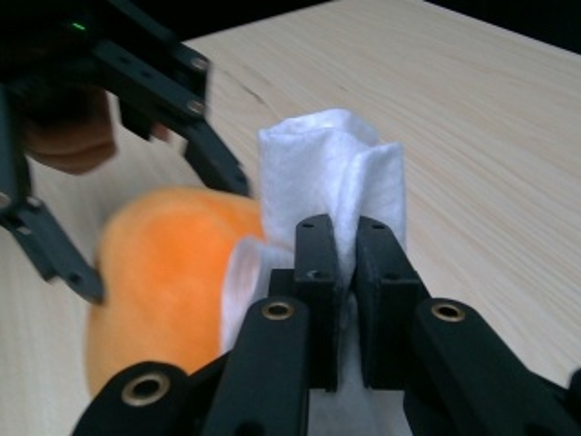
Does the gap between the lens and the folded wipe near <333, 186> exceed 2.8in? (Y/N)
Y

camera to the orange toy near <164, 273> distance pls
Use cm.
11cm

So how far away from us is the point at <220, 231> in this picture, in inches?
4in

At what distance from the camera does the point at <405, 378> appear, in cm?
8cm

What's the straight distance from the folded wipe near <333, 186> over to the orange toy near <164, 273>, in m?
0.05m

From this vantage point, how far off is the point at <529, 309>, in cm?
22cm

